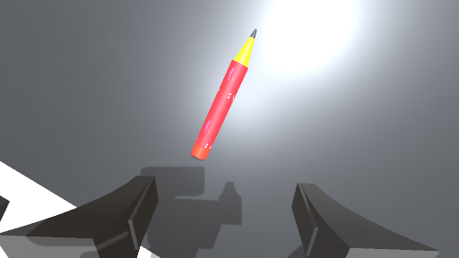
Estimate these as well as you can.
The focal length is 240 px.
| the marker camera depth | 24.1 cm |
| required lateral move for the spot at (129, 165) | left |
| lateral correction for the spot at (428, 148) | right |
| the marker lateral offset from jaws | 0.7 cm left |
